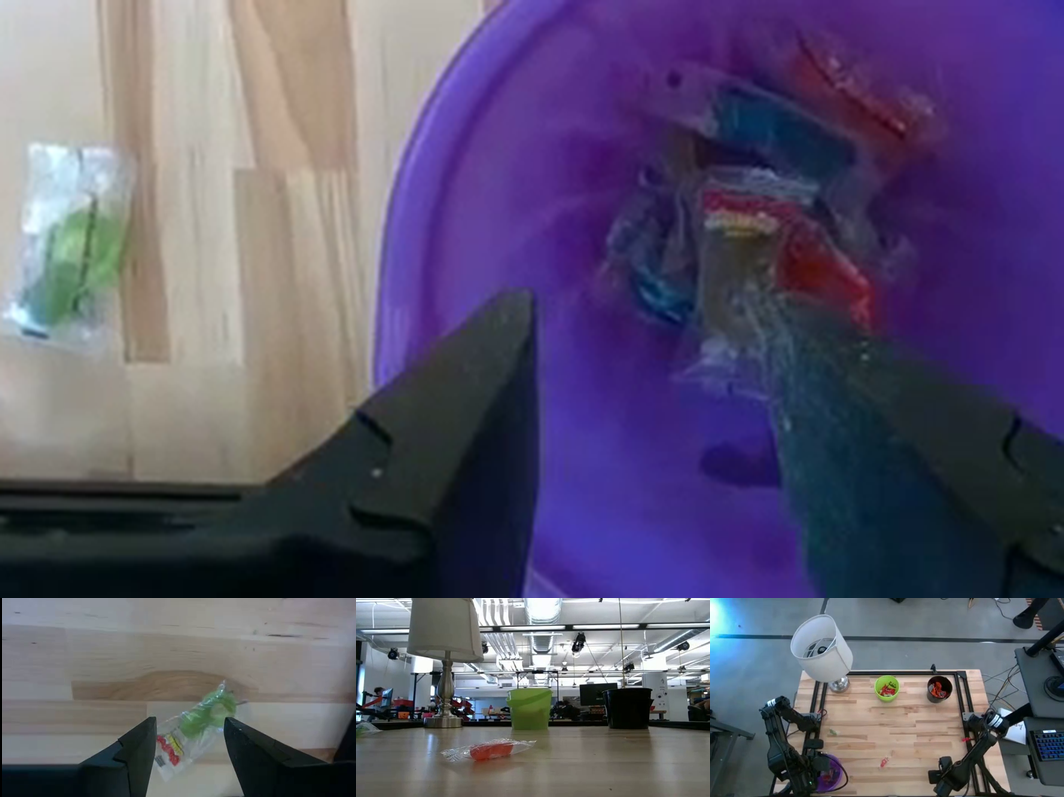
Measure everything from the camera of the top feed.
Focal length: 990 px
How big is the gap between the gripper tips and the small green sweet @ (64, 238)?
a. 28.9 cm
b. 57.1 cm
a
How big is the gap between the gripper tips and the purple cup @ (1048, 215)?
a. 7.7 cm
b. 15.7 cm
b
